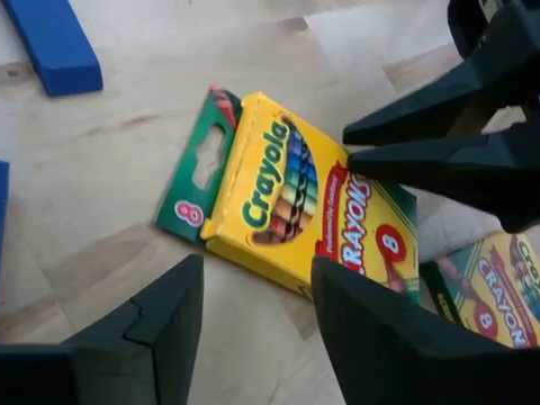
From where the picture was taken, the box seen at [295, 208] is about 14 centimetres away.
